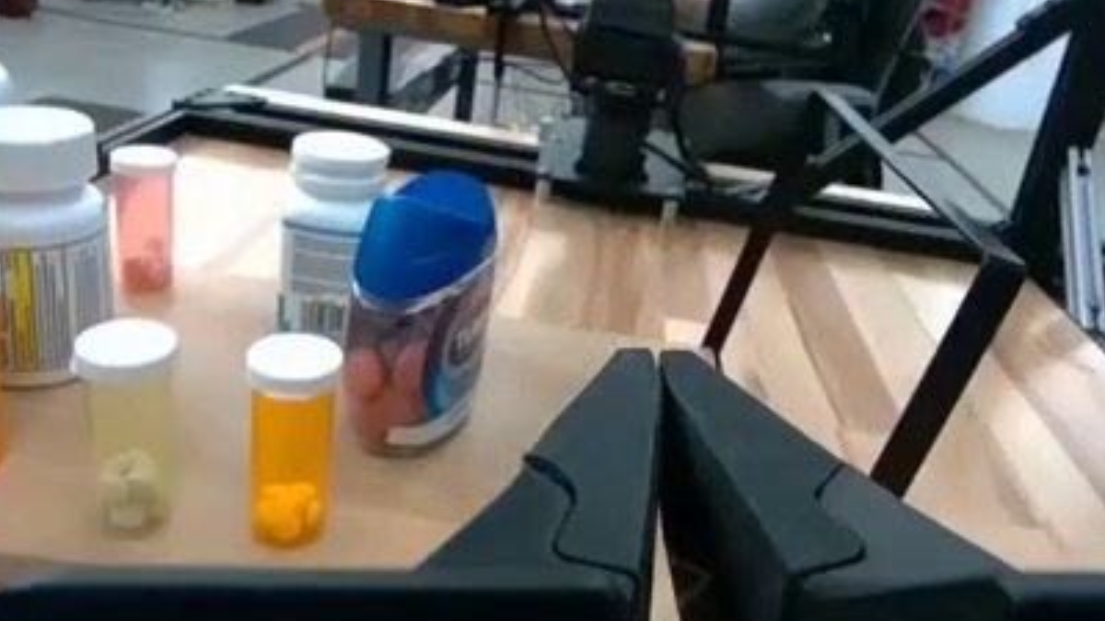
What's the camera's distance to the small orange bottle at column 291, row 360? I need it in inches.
10.1
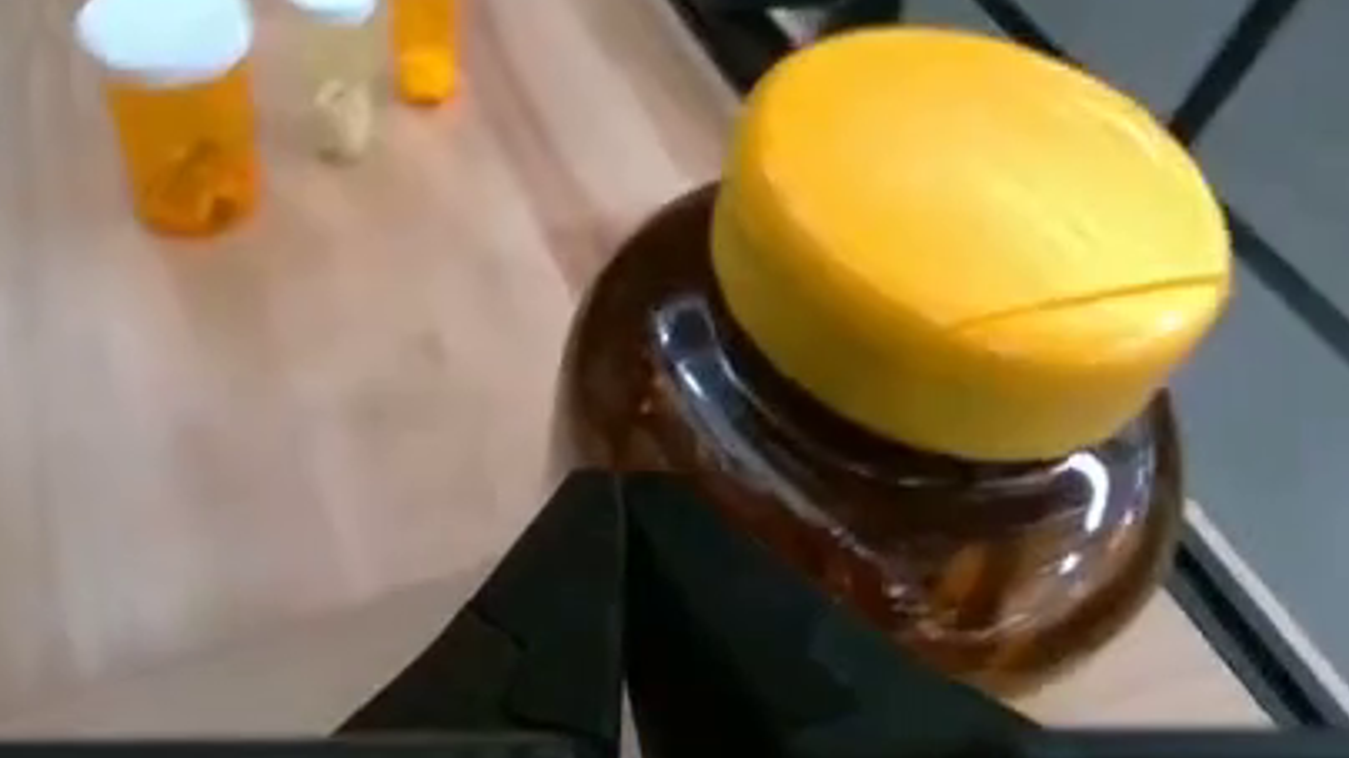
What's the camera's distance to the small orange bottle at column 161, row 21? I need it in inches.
11.5
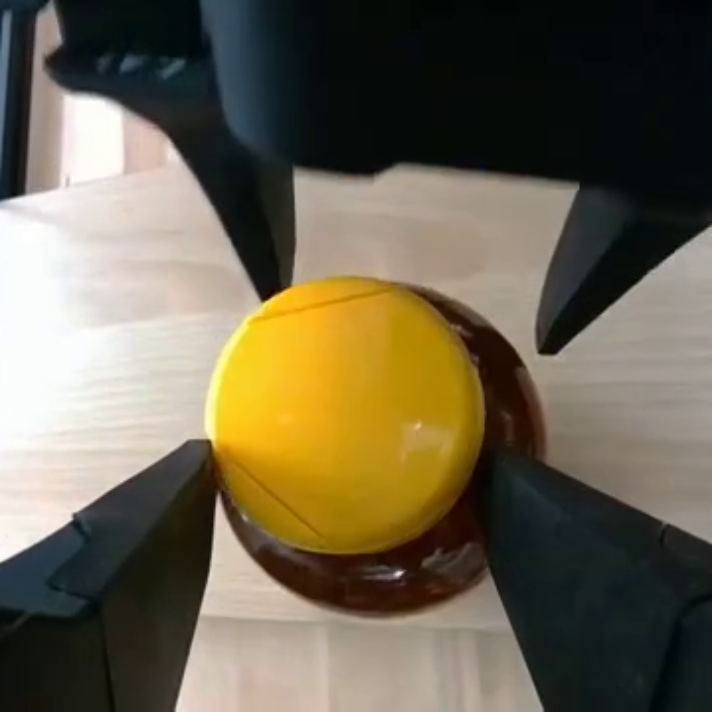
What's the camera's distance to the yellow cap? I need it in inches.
3.8
